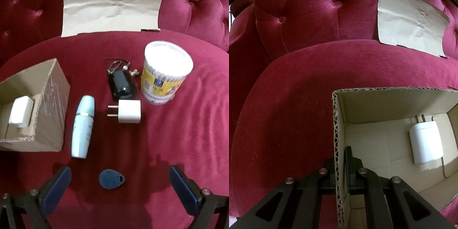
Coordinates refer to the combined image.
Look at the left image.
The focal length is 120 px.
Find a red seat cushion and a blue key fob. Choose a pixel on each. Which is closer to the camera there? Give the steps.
Red seat cushion: pixel (210, 123), depth ≈ 17.5 cm
Blue key fob: pixel (111, 179), depth ≈ 14.6 cm
Compare the depths: 14.6 < 17.5
Closer to the camera: blue key fob
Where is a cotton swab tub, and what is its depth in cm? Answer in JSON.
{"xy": [166, 73], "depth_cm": 11.2}
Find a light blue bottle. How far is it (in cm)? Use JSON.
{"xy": [83, 126], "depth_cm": 15.1}
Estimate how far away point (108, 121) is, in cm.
17.4
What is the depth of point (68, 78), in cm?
19.9
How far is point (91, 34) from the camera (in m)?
0.251
